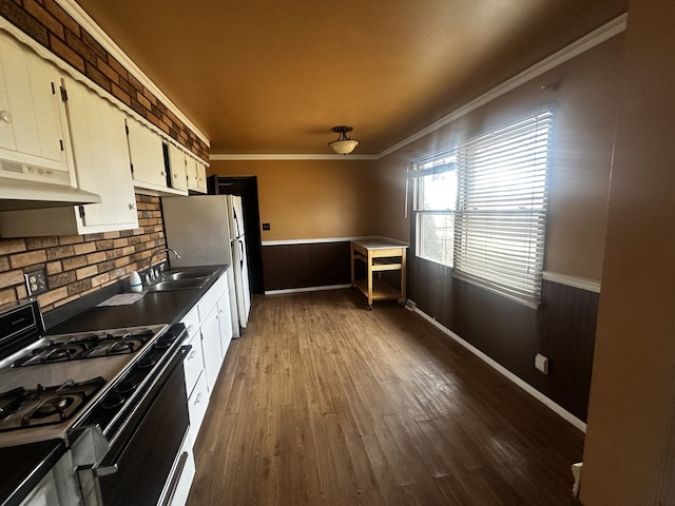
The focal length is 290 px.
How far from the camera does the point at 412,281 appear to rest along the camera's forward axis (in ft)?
13.2

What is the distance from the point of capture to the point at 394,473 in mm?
1542

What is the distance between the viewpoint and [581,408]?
1762mm

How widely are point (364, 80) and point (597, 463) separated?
2397 millimetres

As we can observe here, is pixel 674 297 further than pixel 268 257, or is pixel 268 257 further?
pixel 268 257

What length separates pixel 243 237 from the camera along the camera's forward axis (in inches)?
148

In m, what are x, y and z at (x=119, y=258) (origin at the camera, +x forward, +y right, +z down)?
(2.01, -1.54, 0.04)

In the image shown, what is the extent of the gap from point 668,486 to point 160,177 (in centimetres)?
287

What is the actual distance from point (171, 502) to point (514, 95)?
319 cm

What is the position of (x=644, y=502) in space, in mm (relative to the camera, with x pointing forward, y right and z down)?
(698, 752, 610)

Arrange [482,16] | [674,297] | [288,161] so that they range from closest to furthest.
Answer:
[674,297] → [482,16] → [288,161]

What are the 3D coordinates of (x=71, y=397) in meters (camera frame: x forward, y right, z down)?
(0.87, -0.81, 0.44)

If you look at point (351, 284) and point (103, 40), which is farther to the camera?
point (351, 284)

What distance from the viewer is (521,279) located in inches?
85.0

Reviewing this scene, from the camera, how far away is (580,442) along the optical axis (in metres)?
1.68

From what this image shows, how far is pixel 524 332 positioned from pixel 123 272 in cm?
300

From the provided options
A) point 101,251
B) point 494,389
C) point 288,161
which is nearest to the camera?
point 101,251

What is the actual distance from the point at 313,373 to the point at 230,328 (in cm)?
106

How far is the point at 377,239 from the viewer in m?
5.00

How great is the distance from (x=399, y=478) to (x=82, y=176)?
84.6 inches

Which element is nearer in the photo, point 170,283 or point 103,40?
point 103,40

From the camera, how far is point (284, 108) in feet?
8.76

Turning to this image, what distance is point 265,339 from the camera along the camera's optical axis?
3.23 metres
